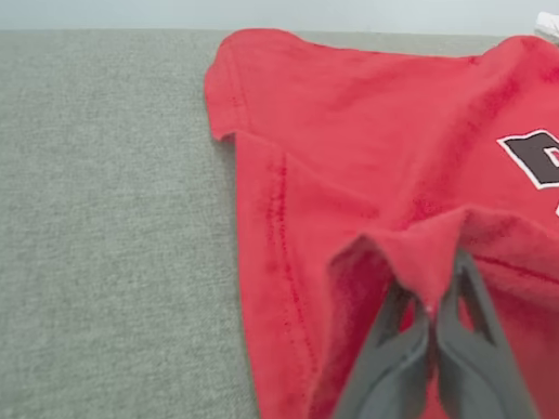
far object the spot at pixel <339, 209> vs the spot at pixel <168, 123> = the spot at pixel <168, 123>
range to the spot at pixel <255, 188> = 21.9 centimeters
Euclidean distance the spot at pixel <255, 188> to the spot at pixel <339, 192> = 3.3 centimeters
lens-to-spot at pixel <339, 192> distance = 21.6 centimeters
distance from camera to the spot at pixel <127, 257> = 20.0 centimeters
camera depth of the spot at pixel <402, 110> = 28.7 centimeters
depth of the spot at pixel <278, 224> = 20.5 centimeters
